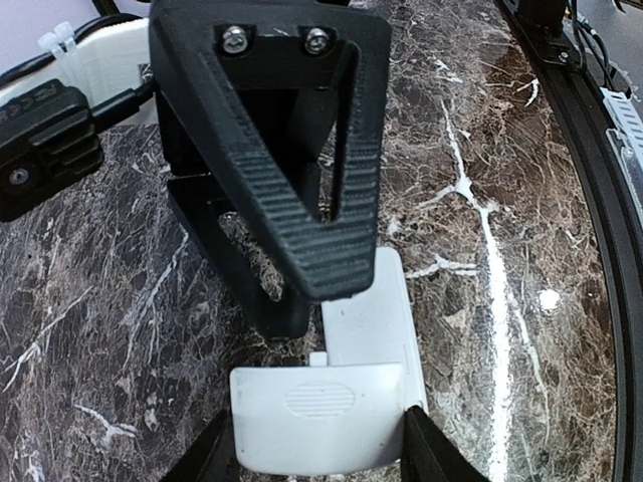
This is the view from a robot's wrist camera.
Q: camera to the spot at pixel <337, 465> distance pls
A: 8.3 centimeters, roughly.
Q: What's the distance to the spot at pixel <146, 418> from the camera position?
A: Close to 20.8 centimeters.
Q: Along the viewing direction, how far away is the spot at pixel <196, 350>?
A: The camera is 22.6 centimeters from the spot at pixel <196, 350>.
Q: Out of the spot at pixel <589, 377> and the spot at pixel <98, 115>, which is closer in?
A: Closer: the spot at pixel <98, 115>
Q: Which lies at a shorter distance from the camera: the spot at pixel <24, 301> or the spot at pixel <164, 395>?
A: The spot at pixel <164, 395> is in front.
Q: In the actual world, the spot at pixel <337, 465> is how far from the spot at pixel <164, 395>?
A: It's about 17.9 centimeters.
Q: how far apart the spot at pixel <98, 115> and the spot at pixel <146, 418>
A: Estimated: 20.8 centimeters.
